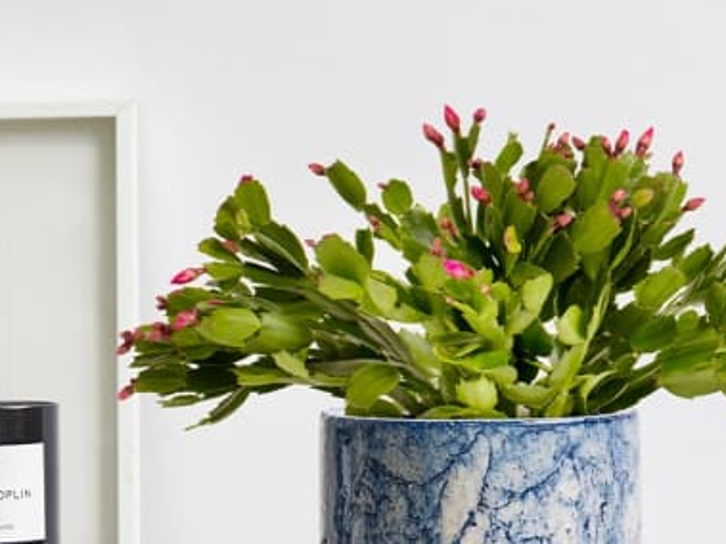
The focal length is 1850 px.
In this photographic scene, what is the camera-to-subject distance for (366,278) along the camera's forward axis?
1.01m

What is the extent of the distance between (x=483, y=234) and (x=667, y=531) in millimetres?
350

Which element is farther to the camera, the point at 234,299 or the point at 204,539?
the point at 204,539

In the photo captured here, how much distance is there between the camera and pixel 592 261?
1.03 m

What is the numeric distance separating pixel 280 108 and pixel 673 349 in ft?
1.30

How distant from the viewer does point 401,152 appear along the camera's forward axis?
130 cm

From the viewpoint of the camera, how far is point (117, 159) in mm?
1277

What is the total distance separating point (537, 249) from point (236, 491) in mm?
368

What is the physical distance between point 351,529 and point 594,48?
1.41 feet

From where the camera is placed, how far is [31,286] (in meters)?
1.29

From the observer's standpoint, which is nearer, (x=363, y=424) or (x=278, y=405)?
(x=363, y=424)

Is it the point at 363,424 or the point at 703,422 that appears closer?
the point at 363,424

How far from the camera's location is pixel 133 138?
1.28m

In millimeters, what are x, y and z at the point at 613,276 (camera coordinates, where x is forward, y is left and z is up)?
(1069, -144, -3)

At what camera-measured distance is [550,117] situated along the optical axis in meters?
1.30

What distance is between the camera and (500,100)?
130 cm

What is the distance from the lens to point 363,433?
3.41ft

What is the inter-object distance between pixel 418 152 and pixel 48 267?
27 centimetres

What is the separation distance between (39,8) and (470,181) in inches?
14.2

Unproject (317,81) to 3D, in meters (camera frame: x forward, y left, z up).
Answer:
(1.31, 0.03, 0.14)

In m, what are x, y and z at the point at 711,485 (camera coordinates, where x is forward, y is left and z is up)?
(1.30, -0.24, -0.15)
